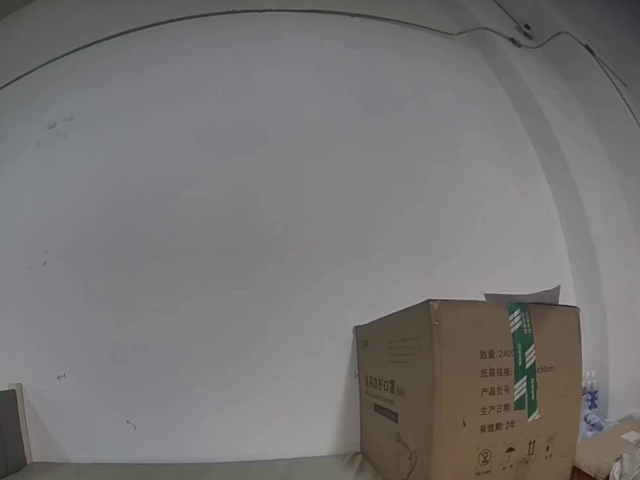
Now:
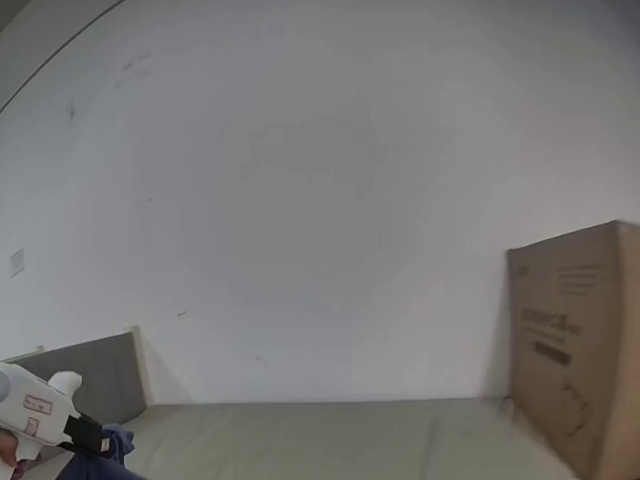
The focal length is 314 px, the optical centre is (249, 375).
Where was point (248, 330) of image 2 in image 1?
[118, 396]
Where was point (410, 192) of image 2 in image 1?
[268, 277]
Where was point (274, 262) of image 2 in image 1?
[145, 335]
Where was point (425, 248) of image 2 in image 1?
[277, 326]
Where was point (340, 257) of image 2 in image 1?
[202, 334]
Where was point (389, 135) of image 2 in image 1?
[257, 226]
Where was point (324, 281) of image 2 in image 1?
[186, 354]
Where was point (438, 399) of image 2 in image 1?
[292, 459]
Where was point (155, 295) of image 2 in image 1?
[39, 356]
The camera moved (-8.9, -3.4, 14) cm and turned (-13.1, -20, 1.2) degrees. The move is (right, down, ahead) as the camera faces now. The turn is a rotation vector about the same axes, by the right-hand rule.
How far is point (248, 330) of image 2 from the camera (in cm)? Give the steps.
Same point in image 1: (118, 396)
Lens distortion: too large to triangulate
Estimated depth ≈ 121.9 cm
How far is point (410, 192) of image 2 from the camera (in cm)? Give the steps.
Same point in image 1: (268, 277)
Lens distortion: too large to triangulate
Estimated depth ≈ 85.4 cm
